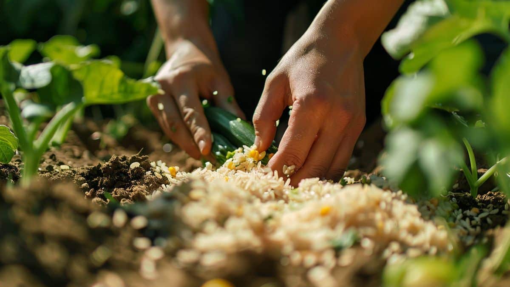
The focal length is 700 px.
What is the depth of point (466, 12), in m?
0.622
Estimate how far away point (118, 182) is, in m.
0.904
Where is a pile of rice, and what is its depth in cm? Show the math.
Pixel: (294, 217)
Edges: (148, 197), (454, 243)
Apparent size = sqrt((454 - 148)^2 + (243 - 197)^2) = 309 px
Physical size: about 30.0 cm
Depth = focal length * physical size / apparent size = 700 * 30.0 / 309 = 68.0 cm
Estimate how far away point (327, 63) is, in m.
0.889
